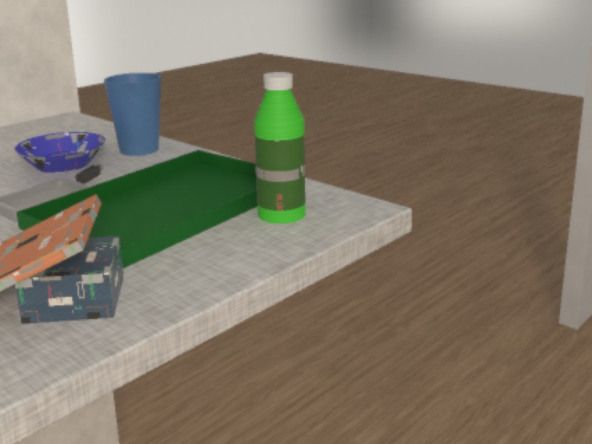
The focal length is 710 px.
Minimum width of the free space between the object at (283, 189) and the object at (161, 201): 1.1 centimeters
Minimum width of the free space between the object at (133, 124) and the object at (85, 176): 7.1 centimeters
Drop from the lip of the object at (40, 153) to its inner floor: 2.3 centimeters
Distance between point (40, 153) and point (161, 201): 26.7 centimeters
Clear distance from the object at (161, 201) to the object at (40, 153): 9.3 centimeters
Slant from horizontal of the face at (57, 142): 51 degrees
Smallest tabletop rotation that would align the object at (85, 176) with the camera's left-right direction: 74 degrees
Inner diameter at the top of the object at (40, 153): 11.7 centimeters
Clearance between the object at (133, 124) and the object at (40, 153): 2.1 centimeters
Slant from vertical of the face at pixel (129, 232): 90 degrees
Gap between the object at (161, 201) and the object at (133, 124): 8.7 centimeters
